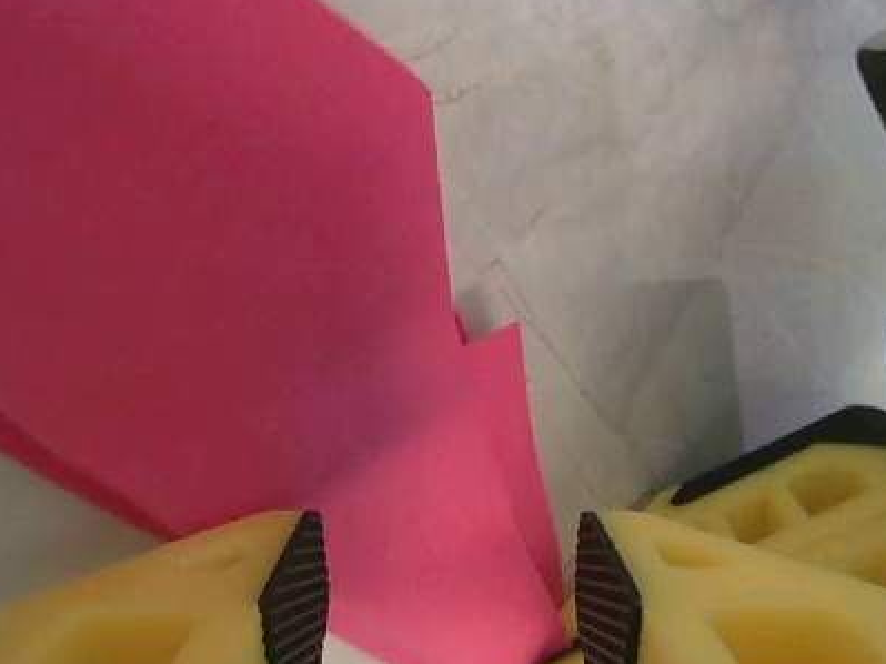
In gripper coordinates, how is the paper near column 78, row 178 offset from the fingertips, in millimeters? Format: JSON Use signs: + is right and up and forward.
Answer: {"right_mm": -35, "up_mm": 40, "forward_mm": 8}
